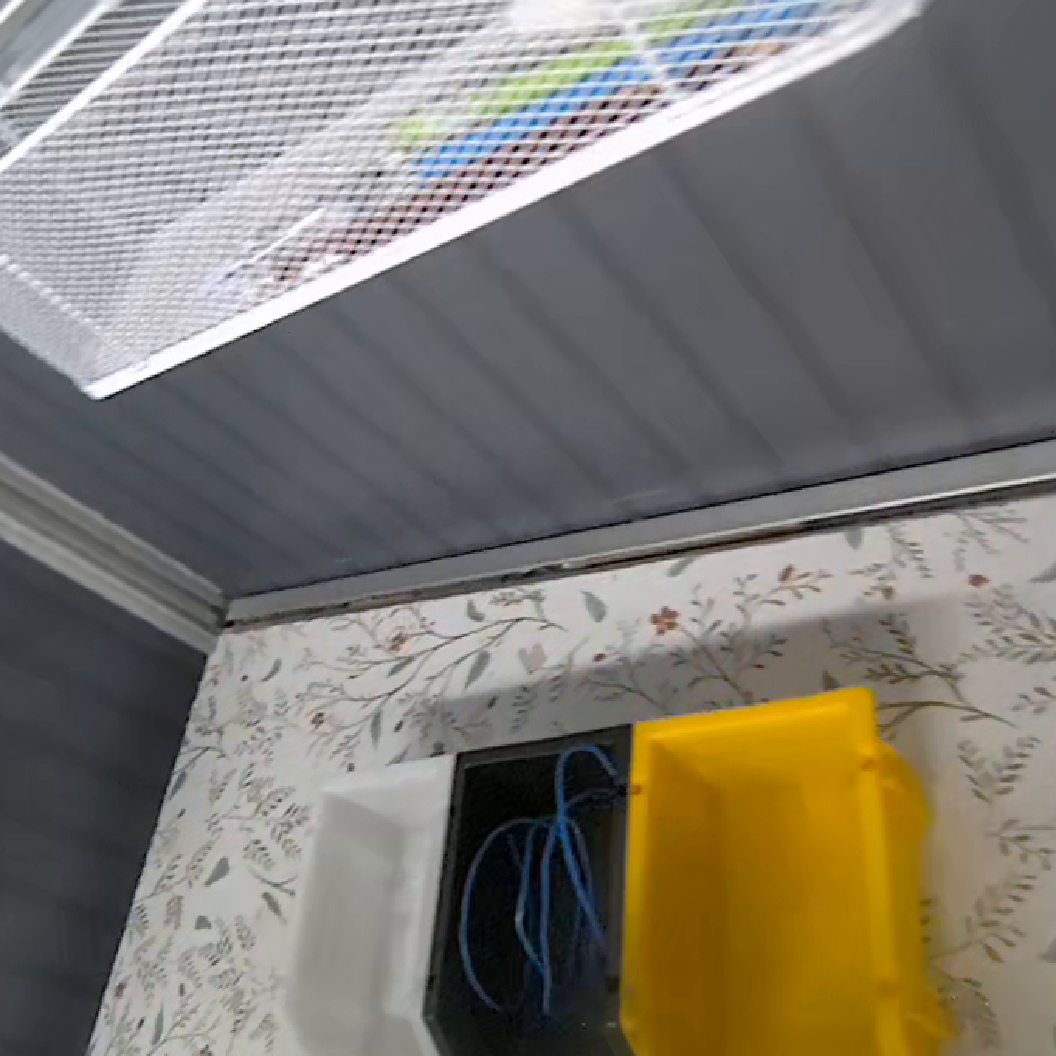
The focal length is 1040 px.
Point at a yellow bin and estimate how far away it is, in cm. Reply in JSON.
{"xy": [786, 1025], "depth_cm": 49.8}
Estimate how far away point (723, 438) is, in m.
0.630
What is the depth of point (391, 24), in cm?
36.9
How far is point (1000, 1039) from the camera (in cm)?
44.2
